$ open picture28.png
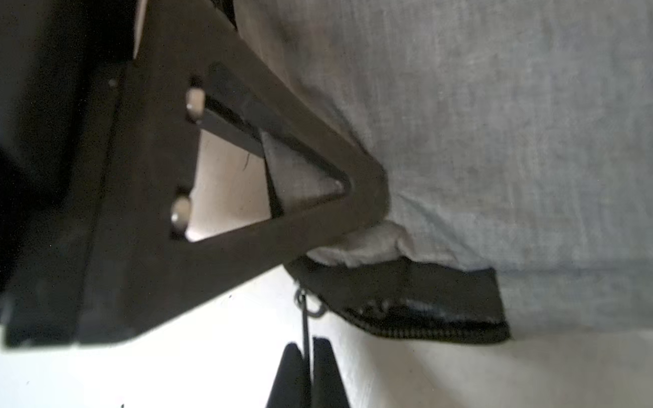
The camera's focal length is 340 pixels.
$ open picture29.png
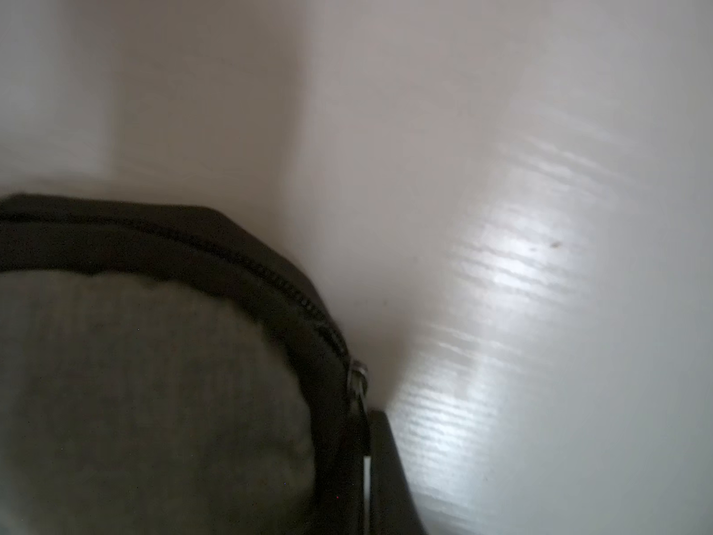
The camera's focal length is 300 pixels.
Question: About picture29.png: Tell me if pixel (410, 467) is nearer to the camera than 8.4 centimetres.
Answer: no

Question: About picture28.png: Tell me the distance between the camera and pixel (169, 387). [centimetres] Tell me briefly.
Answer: Close to 14.8 centimetres.

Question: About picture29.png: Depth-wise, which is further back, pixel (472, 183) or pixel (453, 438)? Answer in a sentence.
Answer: That's pixel (453, 438).

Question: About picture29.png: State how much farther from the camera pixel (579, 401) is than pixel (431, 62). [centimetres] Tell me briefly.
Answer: 2.2 centimetres, approximately.

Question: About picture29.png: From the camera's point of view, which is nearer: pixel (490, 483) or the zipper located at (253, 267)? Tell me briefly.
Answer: Looks like the zipper located at (253, 267).

